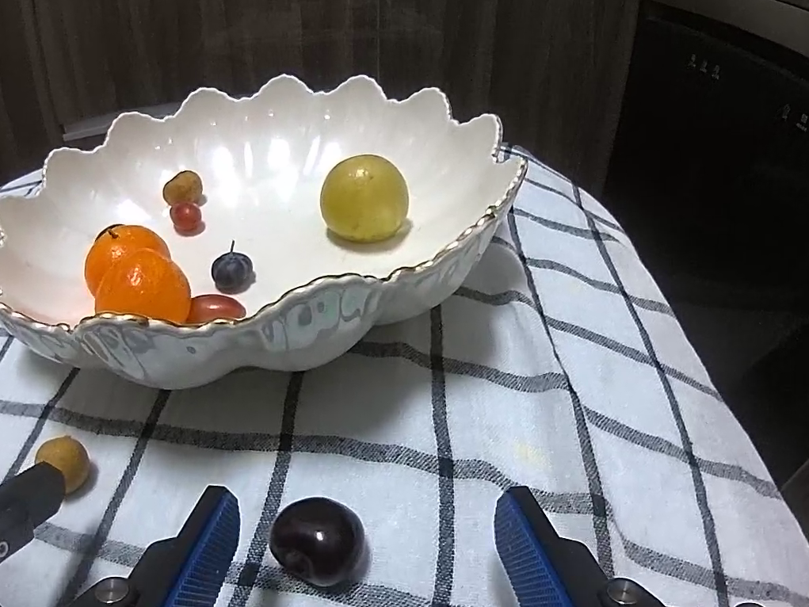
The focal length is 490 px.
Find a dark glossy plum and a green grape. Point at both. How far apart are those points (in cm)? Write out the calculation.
Dark glossy plum: at (318, 536), depth ≈ 13.3 cm
Green grape: at (361, 192), depth ≈ 23.9 cm
Offset across the image ≈ 13.6 cm
Depth offset = 23.9 − 13.3 = 10.6 cm
Distance = √(offset across the image² + depth offset²) = √(13.6² + 10.6²) = 17.2 cm
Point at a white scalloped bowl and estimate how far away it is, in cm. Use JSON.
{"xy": [261, 153], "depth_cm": 32.5}
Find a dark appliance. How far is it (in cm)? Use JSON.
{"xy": [762, 181], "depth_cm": 36.1}
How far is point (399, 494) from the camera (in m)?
0.163
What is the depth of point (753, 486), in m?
0.146
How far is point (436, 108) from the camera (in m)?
0.277
